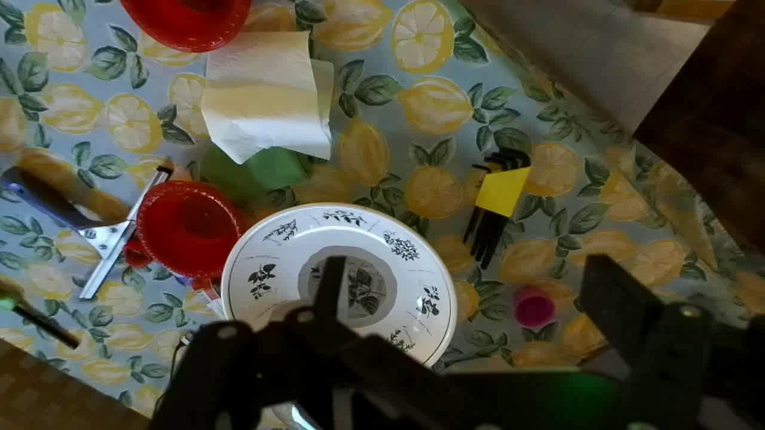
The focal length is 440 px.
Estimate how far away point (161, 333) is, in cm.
74.7
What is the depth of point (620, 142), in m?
0.849
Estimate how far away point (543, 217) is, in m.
0.603
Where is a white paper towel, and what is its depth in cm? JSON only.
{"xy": [264, 105], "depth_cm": 49.5}
